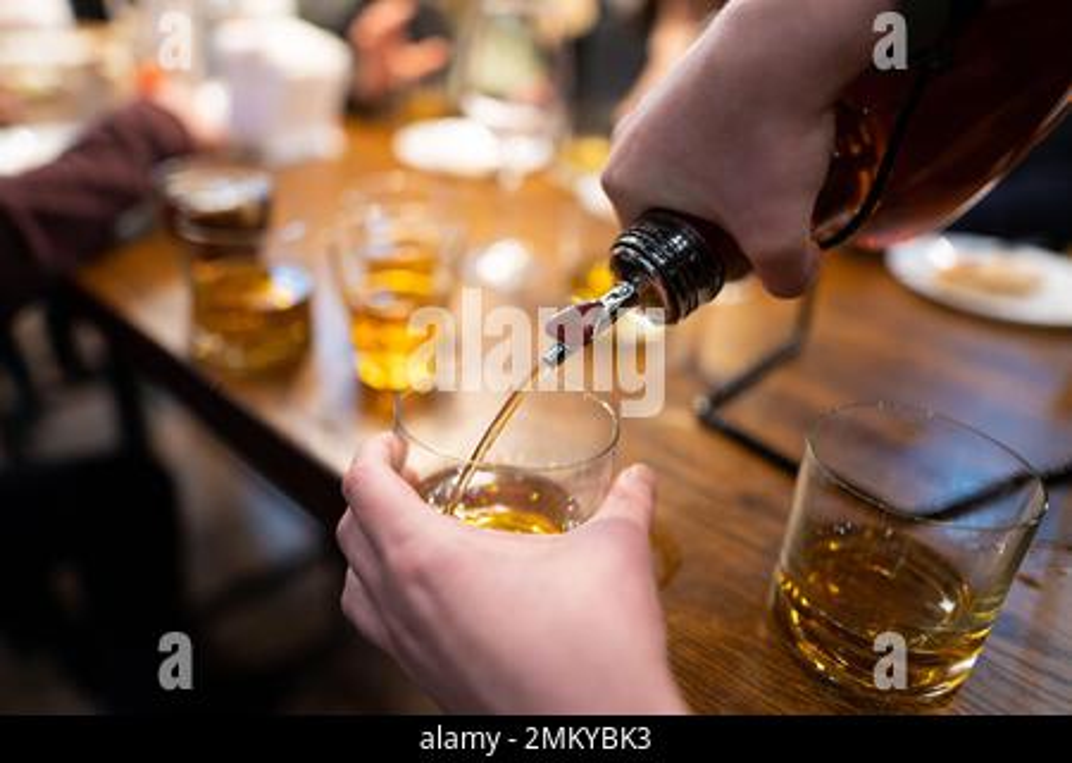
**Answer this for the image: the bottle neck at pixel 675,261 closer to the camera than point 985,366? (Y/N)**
Y

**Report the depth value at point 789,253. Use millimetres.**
I'd say 422 mm.

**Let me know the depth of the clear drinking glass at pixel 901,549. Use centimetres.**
Roughly 42.3 cm.

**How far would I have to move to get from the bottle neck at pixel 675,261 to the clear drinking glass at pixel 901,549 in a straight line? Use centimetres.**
roughly 11.7 cm

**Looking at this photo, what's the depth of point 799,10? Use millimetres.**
I'd say 395 mm.

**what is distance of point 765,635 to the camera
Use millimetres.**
About 436 mm from the camera.

